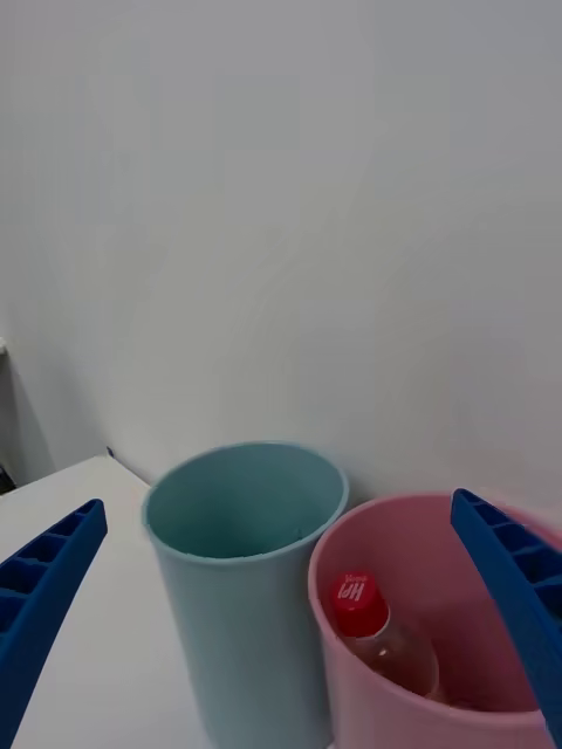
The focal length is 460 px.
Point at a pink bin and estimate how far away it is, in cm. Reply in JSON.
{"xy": [415, 555], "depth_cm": 34.6}
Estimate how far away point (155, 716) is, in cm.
42.4
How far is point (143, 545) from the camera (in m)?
0.656
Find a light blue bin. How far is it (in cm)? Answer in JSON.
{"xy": [234, 547], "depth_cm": 46.0}
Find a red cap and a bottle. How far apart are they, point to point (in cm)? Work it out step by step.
Red cap: at (357, 604), depth ≈ 27.2 cm
Bottle: at (365, 623), depth ≈ 27.3 cm
Difference in the image plane ≈ 1.3 cm
Depth difference = 27.3 - 27.2 = 0.1 cm
Total distance = sqrt(difference in the image plane^2 + depth difference^2) = sqrt(1.3^2 + 0.1^2) = 1.3 cm
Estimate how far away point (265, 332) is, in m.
0.456
